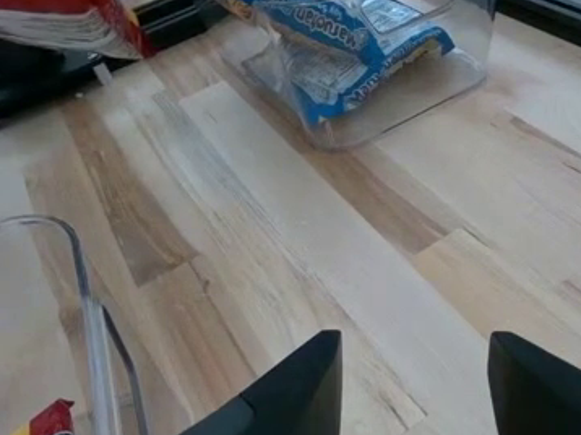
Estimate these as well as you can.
<question>Is the gripper more to the left than the red-and-silver Maruchan noodle packet located at (52, 8) is? Return JSON.</question>
<answer>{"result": false}</answer>
<question>what is distance of the red-and-silver Maruchan noodle packet located at (52, 8) to the camera
In meters, please. Return JSON.</question>
<answer>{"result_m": 0.252}</answer>
